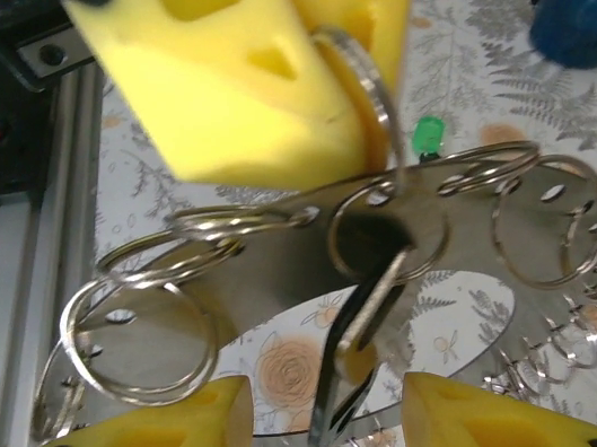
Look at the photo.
By how much does the camera's distance to the point at (564,2) exceed its distance to the point at (226,169)?
a. 9.3 cm
b. 30.3 cm
c. 54.7 cm
d. 16.8 cm

b.

How far from the camera would you say the slim dark metal key located at (353,331) is?
a. 7.4 cm
b. 10.7 cm

a.

is the camera less than 10 cm away from the point at (141,392)
a. No
b. Yes

b.

Is the point at (18,28) further back in the scene than the flat grey curved metal plate located at (275,263)?
a. Yes
b. No

a.

The point at (132,215) — depth?
a. 31.8 cm
b. 50.8 cm

a.

The point at (260,160): more than 10 cm from the lens or not?
a. No
b. Yes

a.

